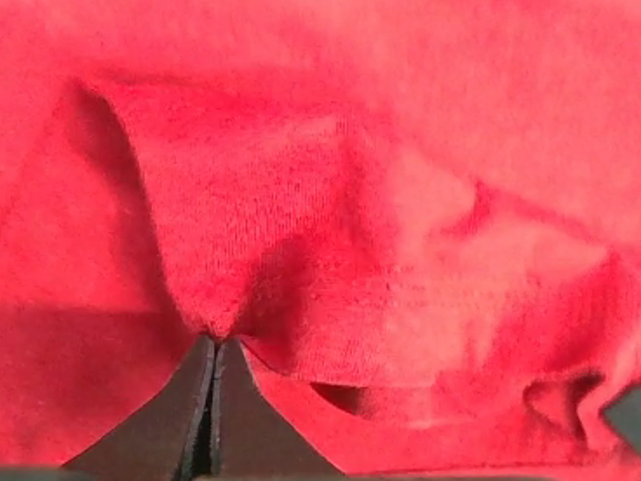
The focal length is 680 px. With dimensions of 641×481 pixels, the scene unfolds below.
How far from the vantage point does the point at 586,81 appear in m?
0.185

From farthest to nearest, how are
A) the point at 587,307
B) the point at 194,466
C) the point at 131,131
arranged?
the point at 587,307, the point at 131,131, the point at 194,466

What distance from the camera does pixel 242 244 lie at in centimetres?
14.6

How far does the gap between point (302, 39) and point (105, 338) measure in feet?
0.261

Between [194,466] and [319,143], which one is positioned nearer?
[194,466]

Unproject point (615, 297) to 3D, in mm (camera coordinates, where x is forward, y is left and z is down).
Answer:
(193, -79, 16)

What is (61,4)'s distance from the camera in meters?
0.131

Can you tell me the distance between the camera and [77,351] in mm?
147

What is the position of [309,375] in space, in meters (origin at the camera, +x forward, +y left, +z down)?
(0.149, 0.003, 0.030)

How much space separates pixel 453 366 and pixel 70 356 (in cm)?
9.4

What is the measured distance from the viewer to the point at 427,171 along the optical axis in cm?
16.6

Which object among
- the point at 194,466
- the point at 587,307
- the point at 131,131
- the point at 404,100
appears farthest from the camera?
the point at 587,307

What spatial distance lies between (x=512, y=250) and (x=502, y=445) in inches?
2.48

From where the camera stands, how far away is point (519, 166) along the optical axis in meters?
0.185

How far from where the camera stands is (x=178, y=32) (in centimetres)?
14.0

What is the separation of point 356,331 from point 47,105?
3.20 inches

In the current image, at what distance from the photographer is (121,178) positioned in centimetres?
14.2

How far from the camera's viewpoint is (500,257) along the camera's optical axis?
18.0 cm

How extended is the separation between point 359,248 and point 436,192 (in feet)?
0.081

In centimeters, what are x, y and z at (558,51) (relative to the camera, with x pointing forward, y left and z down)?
(17.9, -5.9, -4.7)

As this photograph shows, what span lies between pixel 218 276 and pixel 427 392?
66 millimetres

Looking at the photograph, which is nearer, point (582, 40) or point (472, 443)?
point (582, 40)

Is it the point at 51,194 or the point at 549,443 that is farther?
the point at 549,443
